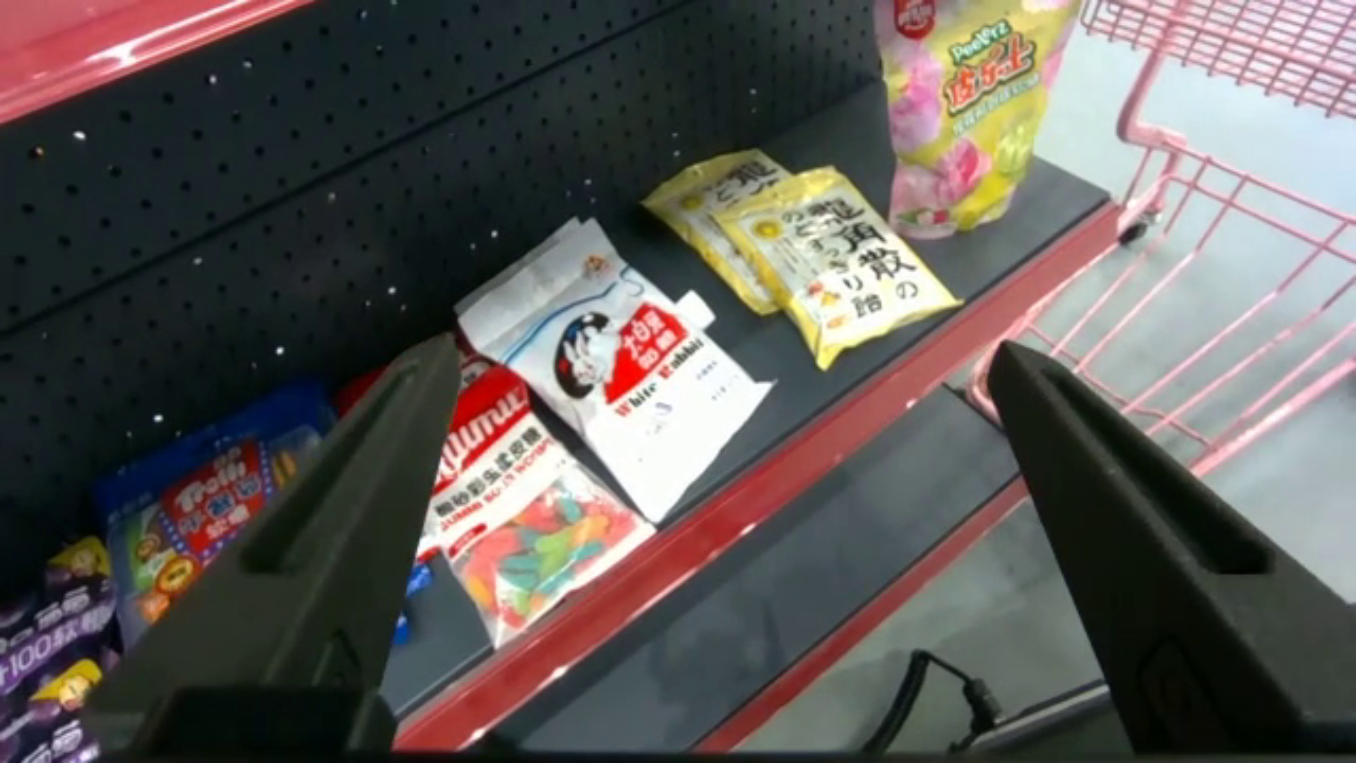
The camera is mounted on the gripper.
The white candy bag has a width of 124 mm.
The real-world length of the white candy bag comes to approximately 222 mm.
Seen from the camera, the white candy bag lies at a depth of 539 mm.
